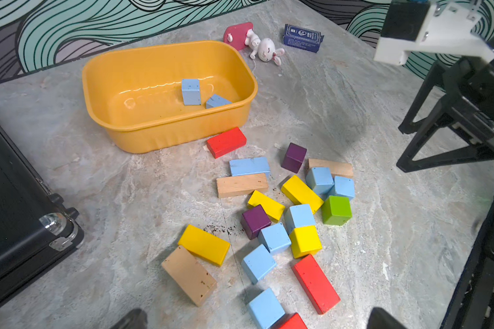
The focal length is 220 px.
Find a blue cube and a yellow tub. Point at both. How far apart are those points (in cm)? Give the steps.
Blue cube: at (266, 310), depth ≈ 23.7 cm
Yellow tub: at (132, 80), depth ≈ 38.8 cm
Gap in the image plane ≈ 37.6 cm
Depth gap = 38.8 - 23.7 = 15.1 cm
Straight-line distance = sqrt(gap in the image plane^2 + depth gap^2) = sqrt(37.6^2 + 15.1^2) = 40.5 cm
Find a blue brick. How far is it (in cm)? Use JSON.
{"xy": [191, 92], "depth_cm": 38.4}
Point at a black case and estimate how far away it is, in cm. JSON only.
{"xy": [13, 231], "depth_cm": 20.9}
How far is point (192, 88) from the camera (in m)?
0.38
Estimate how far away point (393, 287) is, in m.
0.30
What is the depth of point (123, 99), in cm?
38.9
